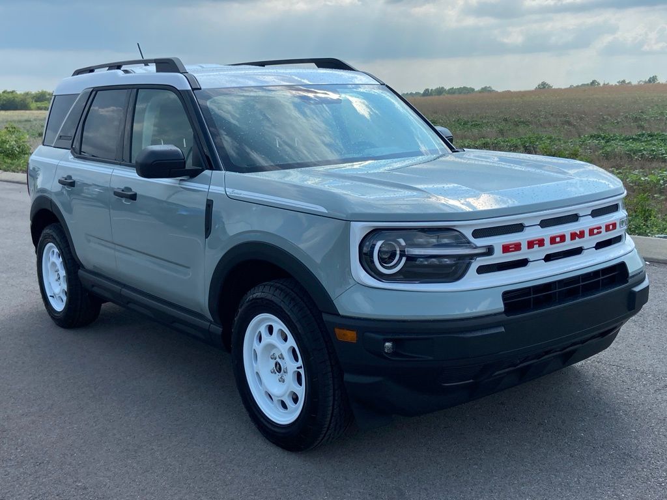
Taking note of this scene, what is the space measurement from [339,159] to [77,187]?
2.14 metres

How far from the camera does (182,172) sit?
162 inches

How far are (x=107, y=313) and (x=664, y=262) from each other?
5.15m

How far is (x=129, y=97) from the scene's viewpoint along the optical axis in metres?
5.04

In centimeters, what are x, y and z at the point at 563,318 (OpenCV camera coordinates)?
(102, 30, 333)

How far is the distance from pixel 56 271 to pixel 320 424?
3437 millimetres

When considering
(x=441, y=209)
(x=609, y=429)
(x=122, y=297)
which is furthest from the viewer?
(x=122, y=297)

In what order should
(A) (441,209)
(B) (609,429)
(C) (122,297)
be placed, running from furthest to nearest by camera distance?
(C) (122,297) → (B) (609,429) → (A) (441,209)

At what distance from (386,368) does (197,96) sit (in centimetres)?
209

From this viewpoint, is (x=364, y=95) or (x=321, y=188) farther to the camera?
(x=364, y=95)

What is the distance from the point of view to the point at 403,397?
328cm

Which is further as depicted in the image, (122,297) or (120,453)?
(122,297)

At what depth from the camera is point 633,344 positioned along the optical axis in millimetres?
5012

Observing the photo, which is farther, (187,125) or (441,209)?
(187,125)

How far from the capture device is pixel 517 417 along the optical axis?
3996mm

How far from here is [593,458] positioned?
3512 millimetres

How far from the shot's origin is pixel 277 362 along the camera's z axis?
149 inches

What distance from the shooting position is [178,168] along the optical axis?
13.4ft

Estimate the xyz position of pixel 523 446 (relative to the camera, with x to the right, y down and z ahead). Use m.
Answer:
(0.93, 0.96, 3.67)

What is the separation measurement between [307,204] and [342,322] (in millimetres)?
588

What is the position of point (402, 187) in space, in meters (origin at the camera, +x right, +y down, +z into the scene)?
(0.32, -0.29, 3.48)

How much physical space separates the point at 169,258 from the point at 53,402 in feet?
3.74

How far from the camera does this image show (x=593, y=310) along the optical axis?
11.4 feet
